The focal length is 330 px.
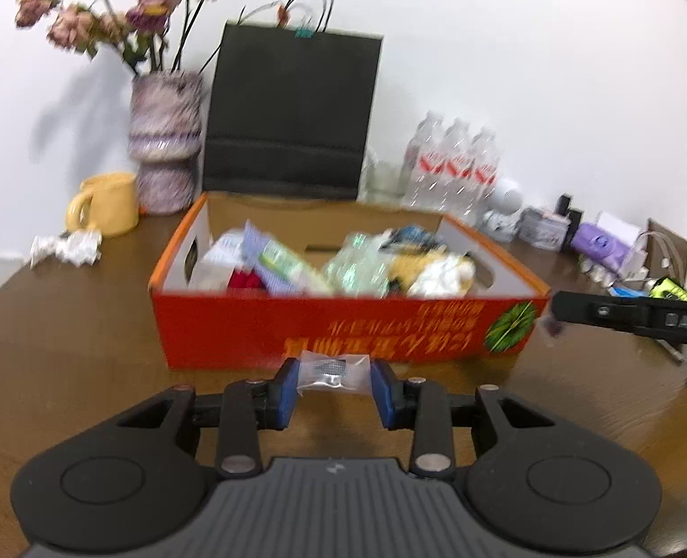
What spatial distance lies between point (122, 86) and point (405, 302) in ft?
2.21

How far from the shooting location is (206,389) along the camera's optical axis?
21.2cm

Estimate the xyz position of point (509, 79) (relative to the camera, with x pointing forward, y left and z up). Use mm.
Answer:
(577, -371, 445)

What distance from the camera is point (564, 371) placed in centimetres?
28.6

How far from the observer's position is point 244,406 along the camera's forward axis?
0.08m

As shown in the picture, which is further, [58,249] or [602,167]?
[602,167]

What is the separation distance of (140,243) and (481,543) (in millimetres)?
480

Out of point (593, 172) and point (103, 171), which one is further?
point (593, 172)

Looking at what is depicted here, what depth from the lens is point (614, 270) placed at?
525mm

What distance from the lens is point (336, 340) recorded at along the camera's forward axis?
232 millimetres

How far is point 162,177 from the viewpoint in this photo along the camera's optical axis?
18.80 inches

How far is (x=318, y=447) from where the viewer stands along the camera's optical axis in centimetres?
18.8

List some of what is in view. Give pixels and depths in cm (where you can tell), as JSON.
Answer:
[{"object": "black paper bag", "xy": [290, 116], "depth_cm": 47.0}, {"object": "crumpled tissue", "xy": [67, 249], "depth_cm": 31.7}, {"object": "small clear plastic packet", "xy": [334, 372]}, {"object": "orange cardboard box", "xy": [249, 334], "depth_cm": 21.4}, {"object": "yellow mug", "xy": [107, 205], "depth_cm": 38.2}]

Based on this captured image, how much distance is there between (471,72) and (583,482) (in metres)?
0.74

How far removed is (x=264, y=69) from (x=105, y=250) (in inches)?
13.91

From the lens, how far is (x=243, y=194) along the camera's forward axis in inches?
20.03

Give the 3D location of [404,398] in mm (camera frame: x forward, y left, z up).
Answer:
(101, -20, -38)

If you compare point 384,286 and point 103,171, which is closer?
point 384,286
